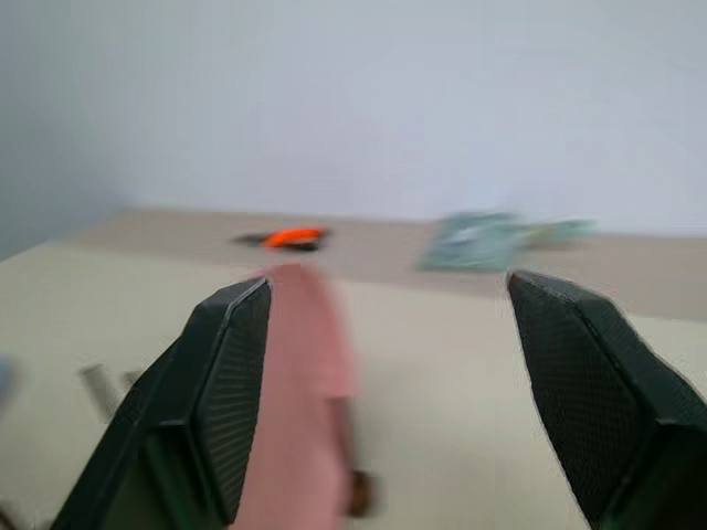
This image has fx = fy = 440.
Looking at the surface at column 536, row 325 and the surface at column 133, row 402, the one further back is the surface at column 536, row 325.
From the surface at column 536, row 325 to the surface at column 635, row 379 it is three centimetres.
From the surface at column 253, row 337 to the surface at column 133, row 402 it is three centimetres.
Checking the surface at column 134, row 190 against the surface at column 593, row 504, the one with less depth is the surface at column 593, row 504.
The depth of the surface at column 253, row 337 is eight centimetres.
